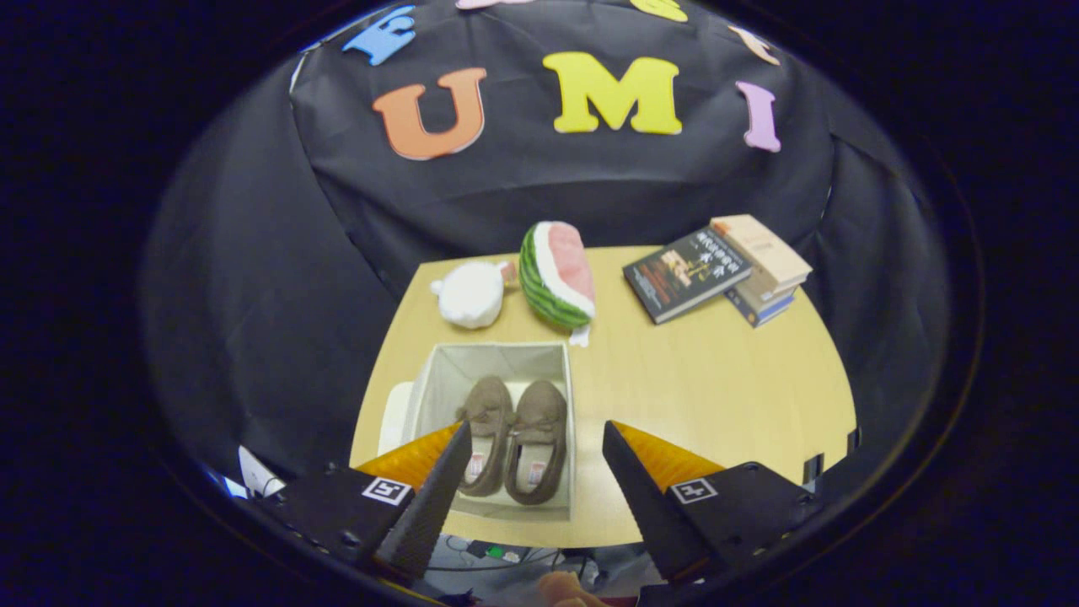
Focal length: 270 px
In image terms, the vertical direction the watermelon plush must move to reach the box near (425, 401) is down.
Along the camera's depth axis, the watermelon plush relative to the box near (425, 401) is farther.
